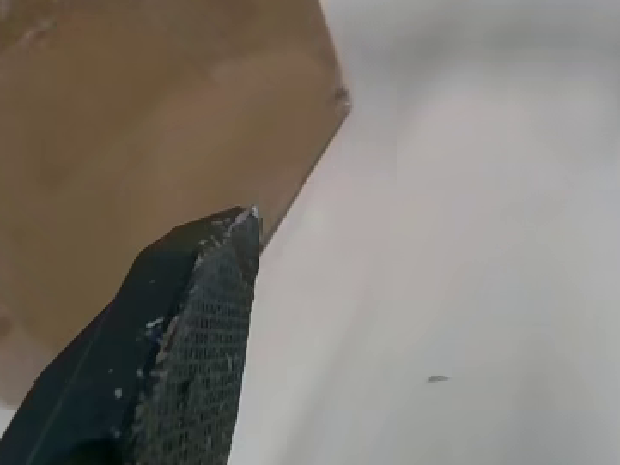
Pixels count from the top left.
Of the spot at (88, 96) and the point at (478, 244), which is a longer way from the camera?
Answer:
point at (478, 244)
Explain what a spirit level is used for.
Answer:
A spirit level is used to check whether a surface is perfectly horizontal or vertical.
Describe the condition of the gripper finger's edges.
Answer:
worn and chipped
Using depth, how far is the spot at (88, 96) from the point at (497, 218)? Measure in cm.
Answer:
16.6
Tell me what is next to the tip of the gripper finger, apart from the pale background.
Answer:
the large flat-faced object
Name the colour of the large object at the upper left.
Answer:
brown
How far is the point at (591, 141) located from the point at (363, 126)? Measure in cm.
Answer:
11.4
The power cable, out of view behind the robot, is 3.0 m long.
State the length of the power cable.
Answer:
3.0 m
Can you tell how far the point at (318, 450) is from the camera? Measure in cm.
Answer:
21.8
